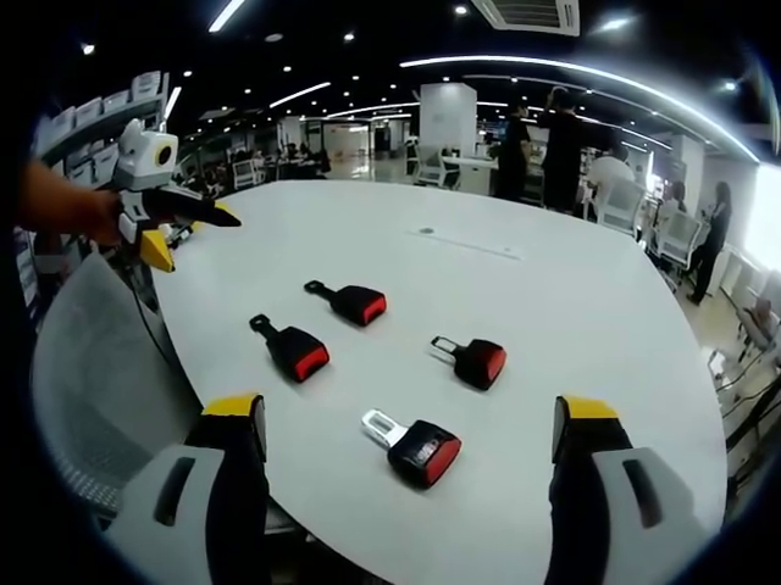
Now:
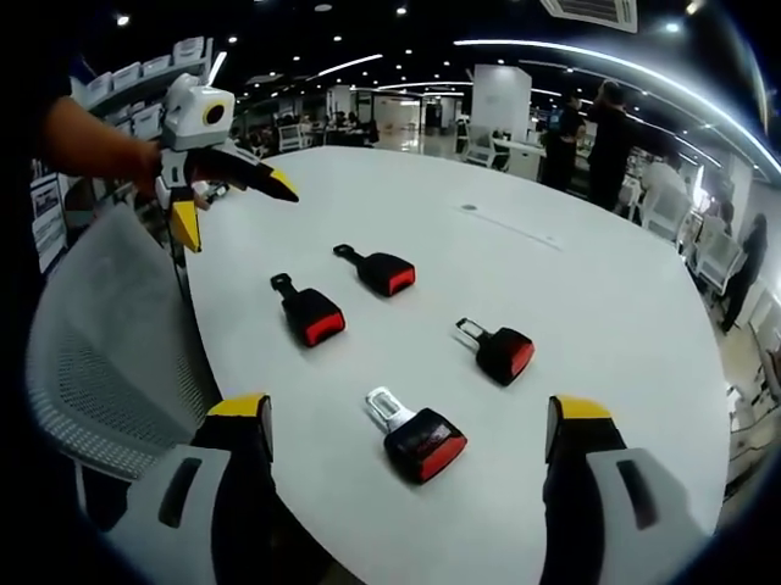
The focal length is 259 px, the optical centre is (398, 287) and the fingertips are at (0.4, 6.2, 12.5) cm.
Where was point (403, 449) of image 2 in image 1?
[406, 458]
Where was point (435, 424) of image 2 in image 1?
[429, 432]
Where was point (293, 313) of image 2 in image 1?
[278, 352]
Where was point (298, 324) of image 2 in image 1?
[284, 362]
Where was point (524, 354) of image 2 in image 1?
[497, 359]
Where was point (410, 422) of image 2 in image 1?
[407, 435]
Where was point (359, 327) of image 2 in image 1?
[342, 358]
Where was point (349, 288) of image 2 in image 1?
[326, 322]
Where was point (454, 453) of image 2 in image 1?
[452, 456]
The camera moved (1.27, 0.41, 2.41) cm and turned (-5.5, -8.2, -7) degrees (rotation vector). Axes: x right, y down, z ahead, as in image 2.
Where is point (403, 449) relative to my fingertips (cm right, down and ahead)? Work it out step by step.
In image 1: (406, 458)
Lens distortion: too large to triangulate
Depth ≈ 16.0 cm
Right of the camera ≈ 0.3 cm
Down from the camera ≈ 11.6 cm
From the fingertips = (right, down, depth) - fingertips = (0.3, 11.6, 16.0) - (0.4, 6.2, 12.5) = (-0.1, 5.4, 3.5) cm
Would the fingertips close on that exact spot? no
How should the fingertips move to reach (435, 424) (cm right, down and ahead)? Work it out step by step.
In image 1: (429, 432)
Lens distortion: too large to triangulate
Depth ≈ 17.2 cm
Right of the camera ≈ 2.7 cm
Down from the camera ≈ 10.2 cm
From the fingertips = (right, down, depth) - fingertips = (2.7, 10.2, 17.2) - (0.4, 6.2, 12.5) = (2.3, 4.0, 4.7) cm
Would the fingertips close on that exact spot? no
